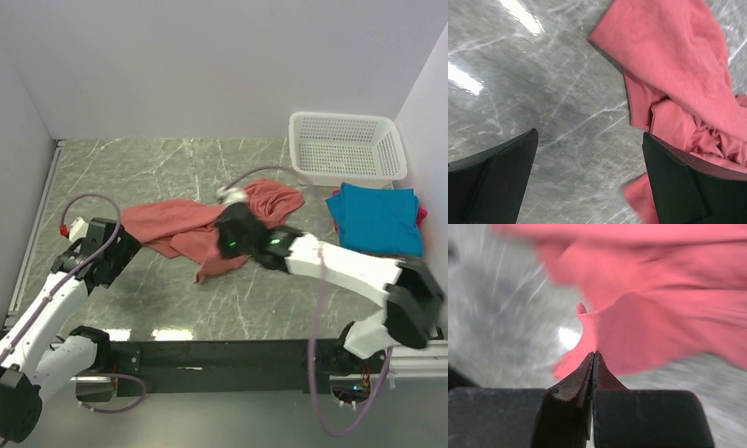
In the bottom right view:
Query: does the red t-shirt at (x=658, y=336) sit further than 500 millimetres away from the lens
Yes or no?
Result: No
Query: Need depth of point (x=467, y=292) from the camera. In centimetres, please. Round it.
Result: 32 centimetres
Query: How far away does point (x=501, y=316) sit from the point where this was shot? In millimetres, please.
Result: 307 millimetres
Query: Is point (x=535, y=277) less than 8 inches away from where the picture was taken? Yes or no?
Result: No
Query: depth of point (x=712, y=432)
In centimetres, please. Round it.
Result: 25 centimetres
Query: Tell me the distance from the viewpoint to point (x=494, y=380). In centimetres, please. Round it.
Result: 32 centimetres
